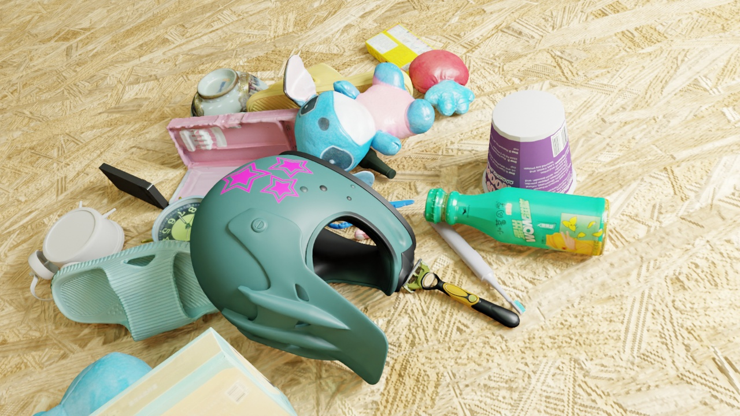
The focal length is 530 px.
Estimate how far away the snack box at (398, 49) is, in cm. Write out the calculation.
Endpoints: (365, 41), (409, 73)
Actual span ≈ 9.5 cm
Span in pixels = √((409 − 365)² + (73 − 41)²) = 54 px
Depth = focal length × actual span ÷ span in pixels = 530 × 9.5 ÷ 54 = 93.2 cm
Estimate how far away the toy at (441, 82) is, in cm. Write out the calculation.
Endpoints: (443, 49), (443, 115)
Actual span ≈ 10.3 cm
Span in pixels = 115 − 49 = 66 px
Depth = focal length × actual span ÷ span in pixels = 530 × 10.3 ÷ 66 = 82.7 cm
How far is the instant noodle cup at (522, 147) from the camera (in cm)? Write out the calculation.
Endpoints: (529, 90), (529, 189)
Actual span ≈ 12.6 cm
Span in pixels = 189 − 90 = 99 px
Depth = focal length × actual span ÷ span in pixels = 530 × 12.6 ÷ 99 = 67.5 cm
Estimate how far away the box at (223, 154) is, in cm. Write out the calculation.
Endpoints: (166, 129), (295, 118)
Actual span ≈ 19.8 cm
Span in pixels = √((295 − 166)² + (129 − 118)²) = 129 px
Depth = focal length × actual span ÷ span in pixels = 530 × 19.8 ÷ 129 = 81.3 cm
